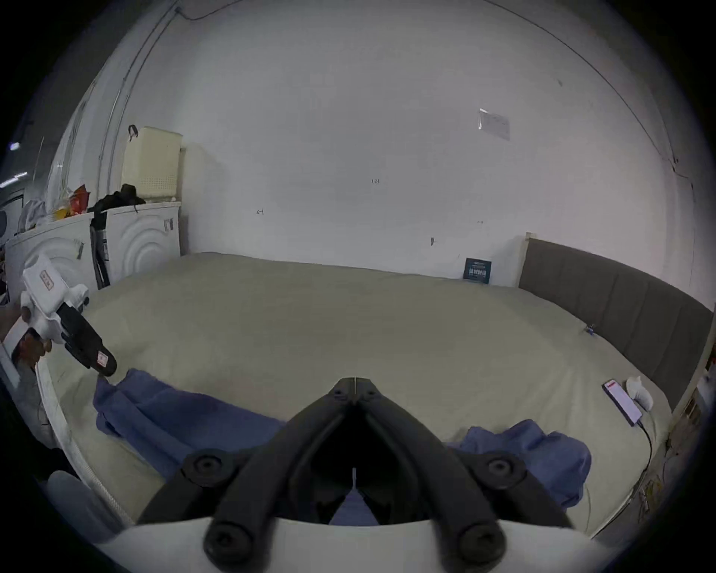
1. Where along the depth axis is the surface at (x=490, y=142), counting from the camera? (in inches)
In this image, the depth of the surface at (x=490, y=142) is roughly 34.4 inches.
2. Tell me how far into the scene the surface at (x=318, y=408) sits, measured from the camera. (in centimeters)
Seen from the camera, the surface at (x=318, y=408) lies at a depth of 8.0 centimeters.
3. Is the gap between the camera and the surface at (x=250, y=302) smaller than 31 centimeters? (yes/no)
no
